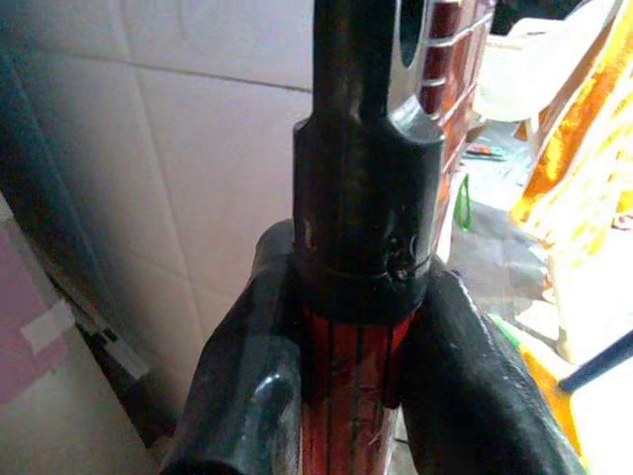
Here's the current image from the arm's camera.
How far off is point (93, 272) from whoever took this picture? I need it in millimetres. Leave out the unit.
598
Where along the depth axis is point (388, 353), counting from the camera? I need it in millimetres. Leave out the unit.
67
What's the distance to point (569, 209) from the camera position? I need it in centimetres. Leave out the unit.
86.5
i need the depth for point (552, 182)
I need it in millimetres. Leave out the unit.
840
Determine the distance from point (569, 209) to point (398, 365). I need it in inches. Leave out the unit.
37.6
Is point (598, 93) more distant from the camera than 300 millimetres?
Yep.
